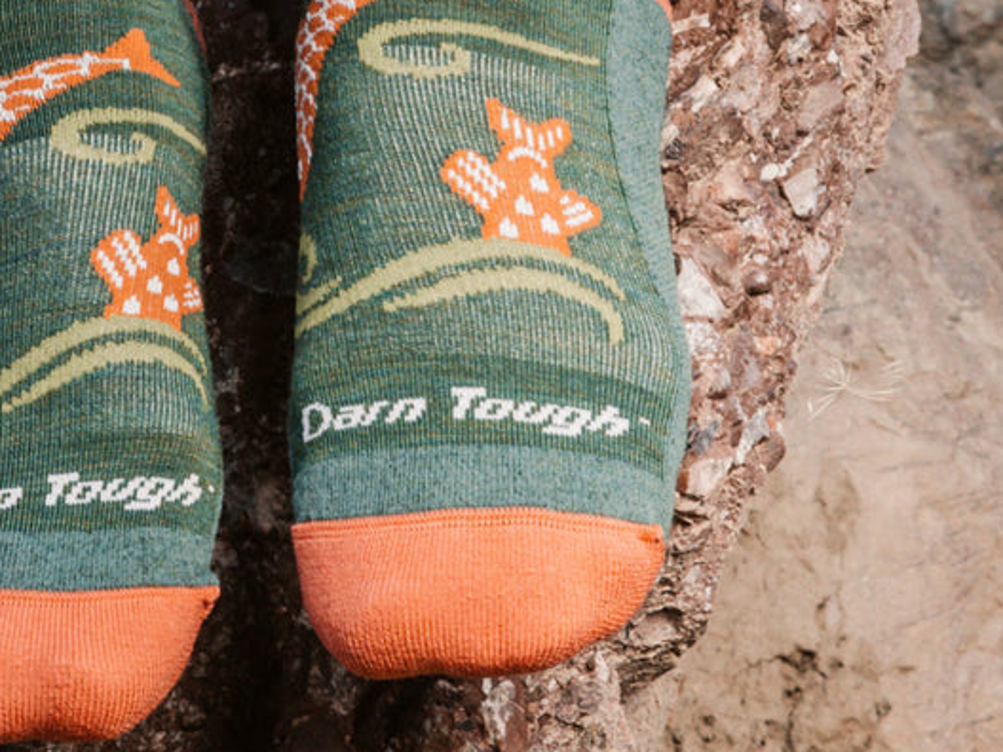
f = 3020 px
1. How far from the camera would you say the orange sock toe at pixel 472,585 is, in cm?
~74.9 centimeters
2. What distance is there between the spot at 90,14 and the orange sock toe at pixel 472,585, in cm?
~20.5 centimeters
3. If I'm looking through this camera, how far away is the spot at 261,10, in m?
~0.956 meters
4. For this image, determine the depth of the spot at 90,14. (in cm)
~86.3 centimeters
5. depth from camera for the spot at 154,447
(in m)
~0.776 meters
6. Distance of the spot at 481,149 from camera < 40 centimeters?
no
